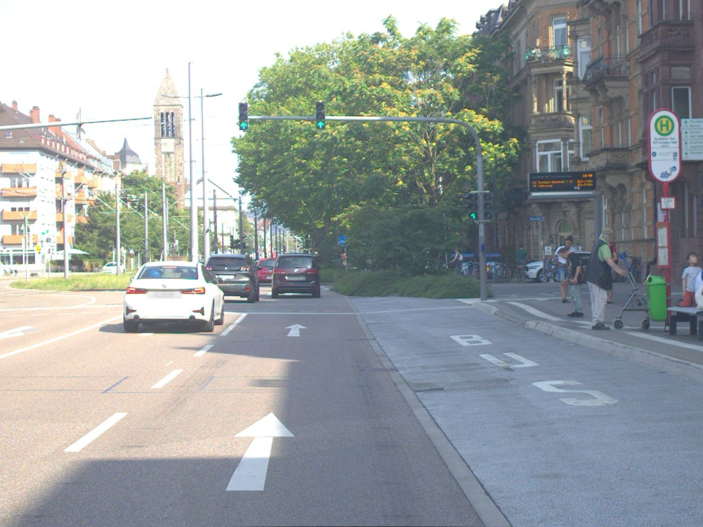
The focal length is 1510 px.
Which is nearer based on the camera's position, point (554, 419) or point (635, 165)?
point (554, 419)

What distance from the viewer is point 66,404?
51.9 ft

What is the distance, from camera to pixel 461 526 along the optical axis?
8663 mm

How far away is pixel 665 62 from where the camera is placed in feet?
166

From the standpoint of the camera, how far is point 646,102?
59.2 metres

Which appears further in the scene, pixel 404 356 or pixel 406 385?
pixel 404 356

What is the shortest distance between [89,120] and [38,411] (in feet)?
98.2

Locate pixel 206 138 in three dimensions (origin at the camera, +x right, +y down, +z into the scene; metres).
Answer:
(-6.33, -5.41, 65.68)

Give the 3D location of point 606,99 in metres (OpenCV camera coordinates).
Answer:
(10.74, -6.87, 63.45)

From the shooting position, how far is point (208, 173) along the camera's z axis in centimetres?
6580

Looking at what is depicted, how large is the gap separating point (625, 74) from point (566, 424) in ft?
171

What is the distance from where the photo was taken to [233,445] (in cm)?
1242

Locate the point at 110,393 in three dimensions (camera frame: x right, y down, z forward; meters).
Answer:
(-2.72, 1.46, 16.99)

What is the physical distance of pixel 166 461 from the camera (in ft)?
37.3

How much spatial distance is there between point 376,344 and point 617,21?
4000 centimetres

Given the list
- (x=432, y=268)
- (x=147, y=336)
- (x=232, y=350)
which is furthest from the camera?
(x=432, y=268)

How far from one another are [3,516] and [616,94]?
181 feet

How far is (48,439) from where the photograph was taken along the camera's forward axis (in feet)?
41.6

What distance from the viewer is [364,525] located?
343 inches

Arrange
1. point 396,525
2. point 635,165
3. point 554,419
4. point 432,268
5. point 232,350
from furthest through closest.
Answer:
point 635,165
point 432,268
point 232,350
point 554,419
point 396,525

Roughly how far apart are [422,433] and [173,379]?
254 inches

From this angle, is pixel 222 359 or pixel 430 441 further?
pixel 222 359

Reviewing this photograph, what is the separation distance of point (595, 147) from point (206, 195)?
1792 centimetres
